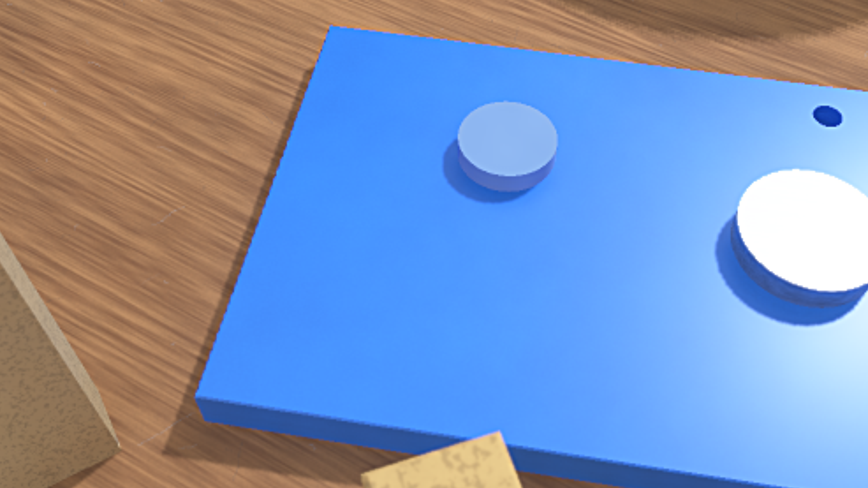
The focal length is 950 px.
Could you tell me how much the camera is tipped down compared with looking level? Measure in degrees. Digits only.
54

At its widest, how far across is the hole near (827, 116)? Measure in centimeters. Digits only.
0.9

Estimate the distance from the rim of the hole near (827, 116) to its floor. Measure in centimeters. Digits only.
0.6

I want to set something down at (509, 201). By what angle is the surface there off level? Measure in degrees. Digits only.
0

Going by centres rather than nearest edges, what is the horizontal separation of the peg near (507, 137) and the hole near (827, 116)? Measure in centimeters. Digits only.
10.5

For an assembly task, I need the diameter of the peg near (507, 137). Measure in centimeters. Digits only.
3.0

